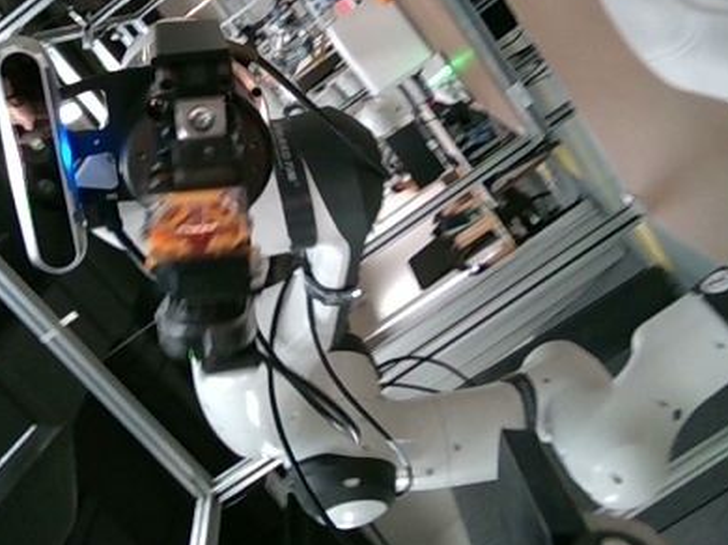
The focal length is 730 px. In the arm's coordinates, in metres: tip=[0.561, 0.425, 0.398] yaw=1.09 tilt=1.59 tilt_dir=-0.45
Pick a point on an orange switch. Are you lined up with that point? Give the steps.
Orange switch: at (195, 230)
Going straight down, the gripper lands: right of the picture
Error right in the picture: about -0.042 m
Error up in the picture: about -0.175 m
Picture right, in the arm's axes = (cos(yaw), sin(yaw)) = (cos(1.09), sin(1.09)) = (0.462, 0.887)
Picture up, in the arm's axes = (-sin(yaw), cos(yaw)) = (-0.887, 0.462)
Move = error right * picture right + error up * picture up = -0.042 * (0.462, 0.887) + (-0.175) * (-0.887, 0.462) = (0.136, -0.118) m
Target = tip + move = (0.561, 0.425) + (0.136, -0.118) = (0.697, 0.307) m
Distance to move = sqrt(0.136^2 + (-0.118)^2) = 0.180 m
Lined up (within 0.02 m)? 0.180 >= 0.02, so no
